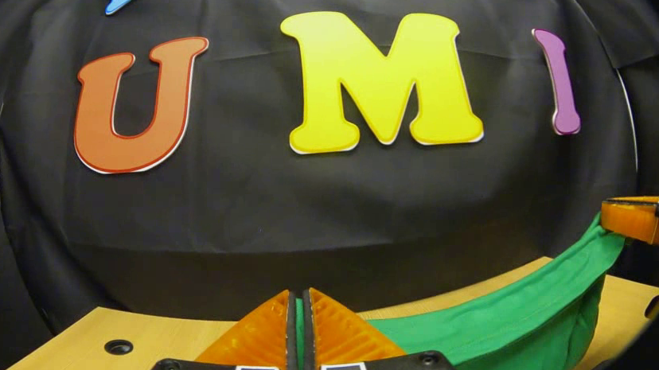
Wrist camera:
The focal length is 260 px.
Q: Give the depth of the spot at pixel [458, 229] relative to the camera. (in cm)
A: Approx. 40.3 cm
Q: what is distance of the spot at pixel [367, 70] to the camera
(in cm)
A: Approx. 37.0 cm
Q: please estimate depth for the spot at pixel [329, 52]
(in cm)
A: Approx. 36.5 cm
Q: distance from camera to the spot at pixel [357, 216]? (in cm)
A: Approx. 38.2 cm
